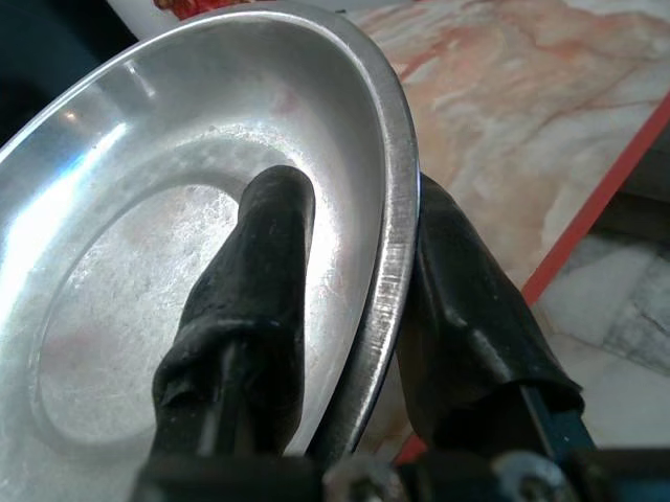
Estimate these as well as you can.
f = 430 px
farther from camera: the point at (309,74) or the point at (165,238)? the point at (165,238)
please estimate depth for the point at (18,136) ~186 mm
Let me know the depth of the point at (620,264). ~822 mm
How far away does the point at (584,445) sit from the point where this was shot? ~62 mm
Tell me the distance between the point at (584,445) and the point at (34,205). ~213 mm
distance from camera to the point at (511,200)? ~196 mm
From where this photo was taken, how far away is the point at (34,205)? ~186 mm
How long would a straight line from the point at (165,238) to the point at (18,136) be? ~94 mm
